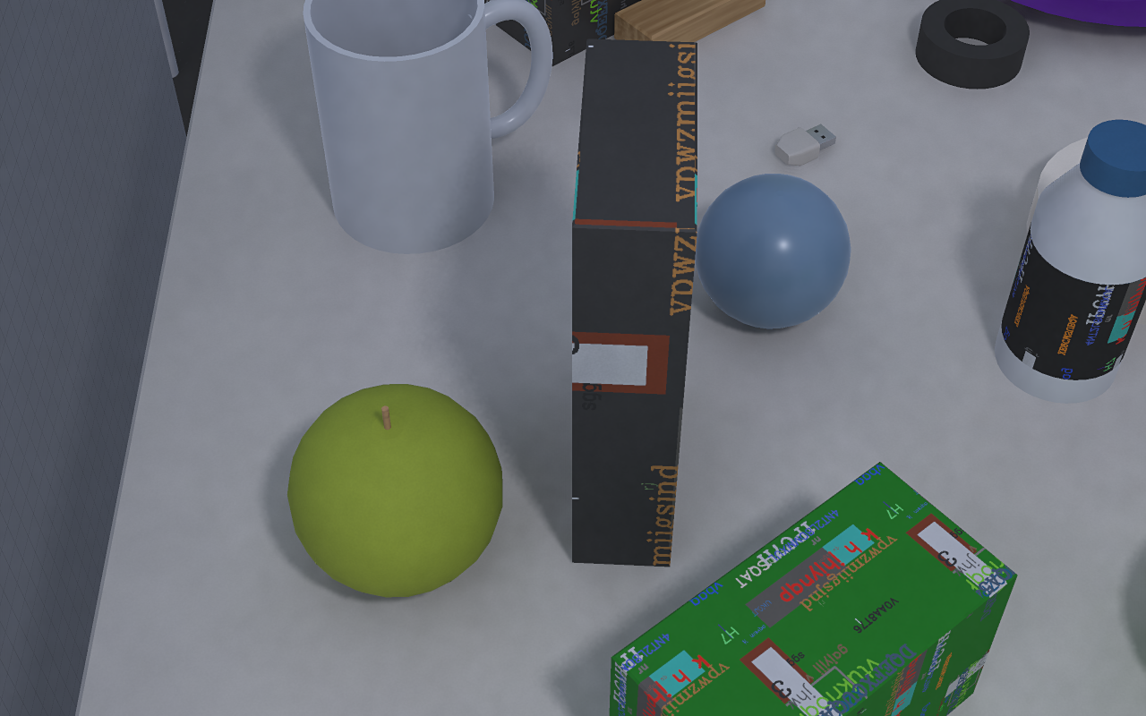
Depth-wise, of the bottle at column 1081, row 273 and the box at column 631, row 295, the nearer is the box.
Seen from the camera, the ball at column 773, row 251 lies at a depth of 64 centimeters.
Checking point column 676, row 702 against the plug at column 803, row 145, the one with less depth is point column 676, row 702.
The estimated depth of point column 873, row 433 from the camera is 64 centimeters.
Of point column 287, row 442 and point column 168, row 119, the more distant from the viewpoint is point column 168, row 119.
